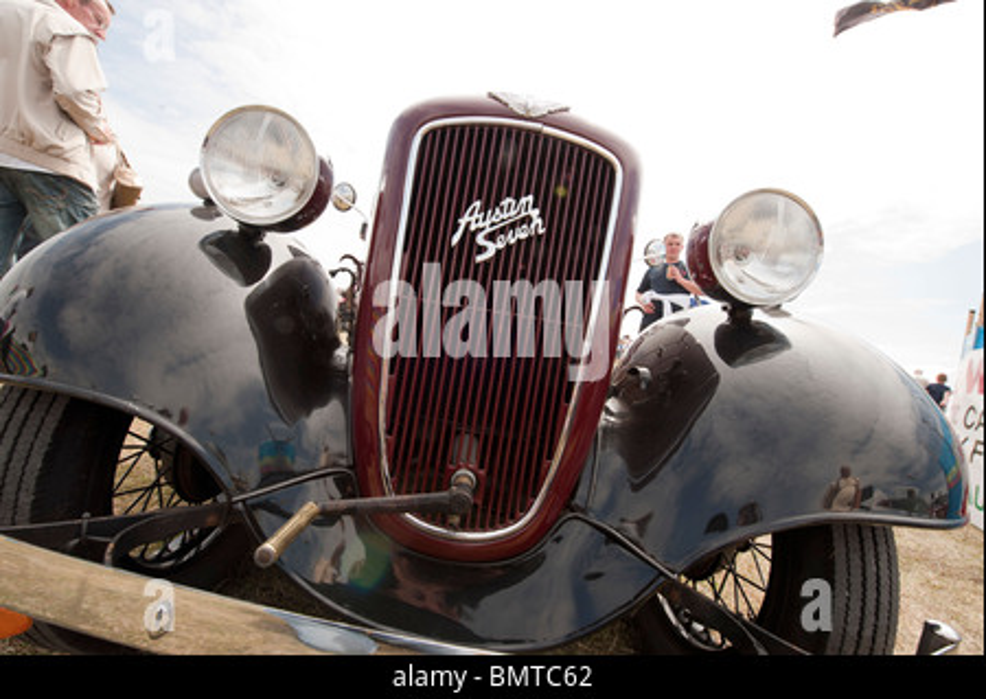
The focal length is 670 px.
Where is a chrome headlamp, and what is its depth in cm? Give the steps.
Location: (759, 250)
Opposite edges: (693, 274), (820, 226)
Size in pixels = sqrt((820 - 693)^2 + (274 - 226)^2) = 136 px
Actual size ≈ 18.5 cm
Depth = focal length * actual size / size in pixels = 670 * 18.5 / 136 = 91.1 cm
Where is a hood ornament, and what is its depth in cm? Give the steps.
Location: (529, 104)
Opposite edges: (489, 95), (568, 110)
Size in pixels = sqrt((568 - 489)^2 + (110 - 95)^2) = 80 px
Actual size ≈ 10.7 cm
Depth = focal length * actual size / size in pixels = 670 * 10.7 / 80 = 89.6 cm
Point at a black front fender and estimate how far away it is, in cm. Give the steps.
Location: (765, 434)
Opposite edges: (599, 434), (954, 443)
Size in pixels = sqrt((954 - 599)^2 + (443 - 434)^2) = 355 px
Actual size ≈ 43.6 cm
Depth = focal length * actual size / size in pixels = 670 * 43.6 / 355 = 82.3 cm
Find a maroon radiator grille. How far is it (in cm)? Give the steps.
Location: (491, 312)
Opposite edges: (461, 531), (522, 123)
Size in pixels = sqrt((522 - 461)^2 + (531 - 123)^2) = 413 px
Actual size ≈ 53.7 cm
Depth = focal length * actual size / size in pixels = 670 * 53.7 / 413 = 87.1 cm
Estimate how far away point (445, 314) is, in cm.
87.0
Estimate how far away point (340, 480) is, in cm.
85.3
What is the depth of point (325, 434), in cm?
86.5
